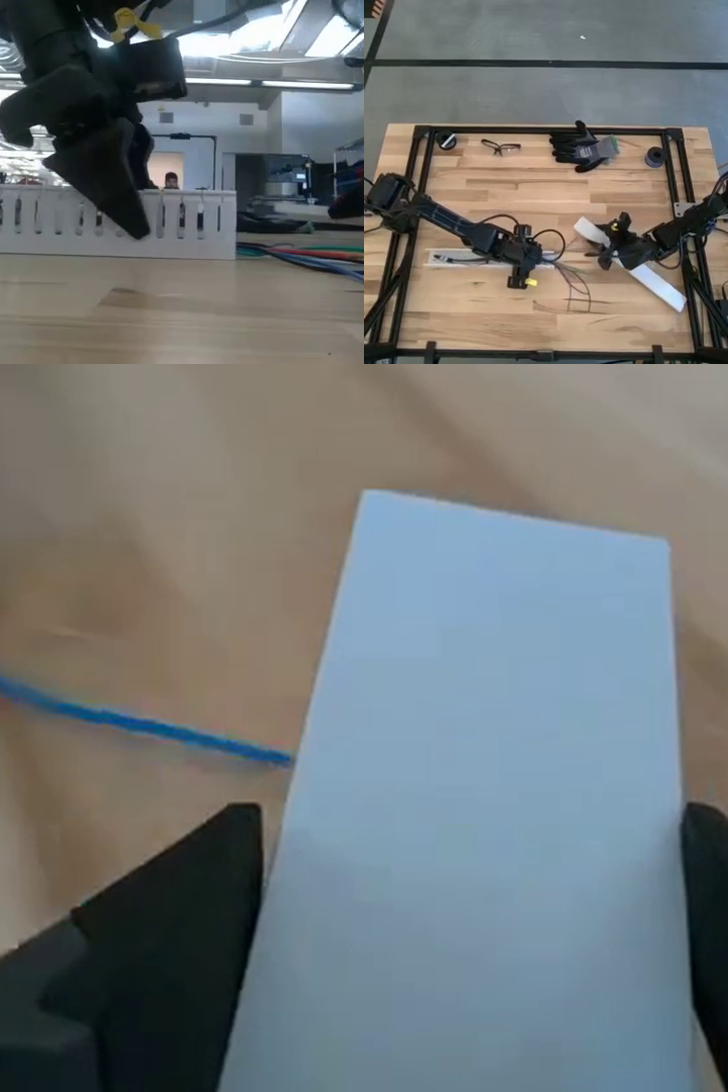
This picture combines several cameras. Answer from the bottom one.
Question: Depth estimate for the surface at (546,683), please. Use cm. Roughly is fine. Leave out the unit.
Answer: 11

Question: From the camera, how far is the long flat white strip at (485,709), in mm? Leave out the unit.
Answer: 103

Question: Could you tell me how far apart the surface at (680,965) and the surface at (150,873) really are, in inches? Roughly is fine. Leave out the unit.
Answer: 2

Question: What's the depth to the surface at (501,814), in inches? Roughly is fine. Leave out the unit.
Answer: 4

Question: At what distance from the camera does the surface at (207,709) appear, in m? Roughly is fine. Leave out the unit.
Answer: 0.16

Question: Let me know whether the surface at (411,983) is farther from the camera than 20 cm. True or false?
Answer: False.

